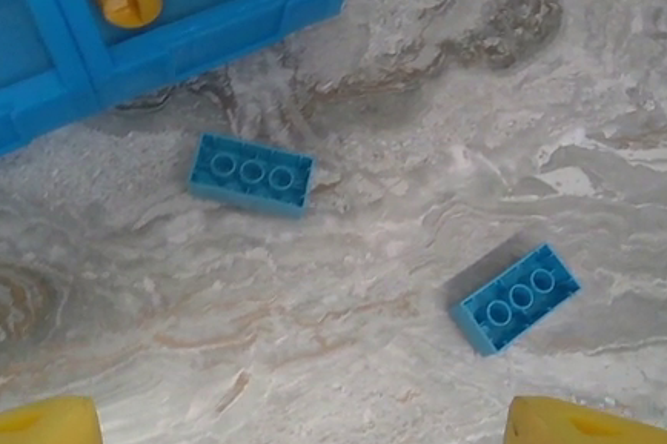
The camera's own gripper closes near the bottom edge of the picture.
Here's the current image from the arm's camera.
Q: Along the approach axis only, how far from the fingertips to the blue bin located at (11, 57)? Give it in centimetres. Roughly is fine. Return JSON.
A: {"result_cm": 29}
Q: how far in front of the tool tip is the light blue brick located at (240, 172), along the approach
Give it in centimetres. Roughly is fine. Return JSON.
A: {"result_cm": 23}
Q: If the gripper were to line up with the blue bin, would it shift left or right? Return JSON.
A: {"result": "left"}
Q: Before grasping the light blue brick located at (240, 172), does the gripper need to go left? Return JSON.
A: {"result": true}
